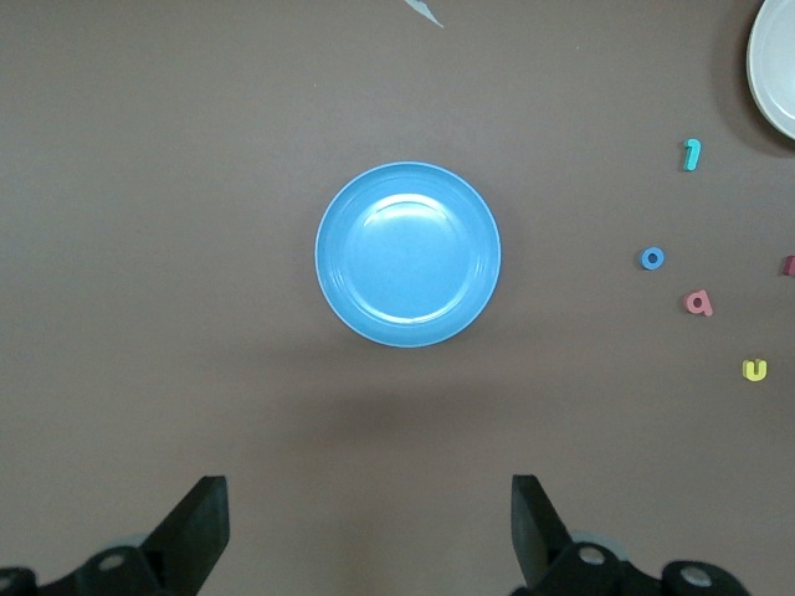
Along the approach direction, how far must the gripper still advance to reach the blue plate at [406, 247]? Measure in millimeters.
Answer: It's 375 millimeters.
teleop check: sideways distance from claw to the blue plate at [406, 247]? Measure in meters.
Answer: About 0.015 meters to the right, I think.
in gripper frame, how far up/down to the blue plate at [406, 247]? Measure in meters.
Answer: You'd move 0.091 meters up.
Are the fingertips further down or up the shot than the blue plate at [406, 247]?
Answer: The fingertips are further down in the shot.
